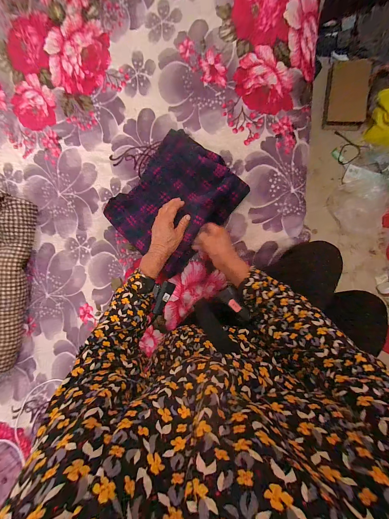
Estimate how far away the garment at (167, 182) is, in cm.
47.2
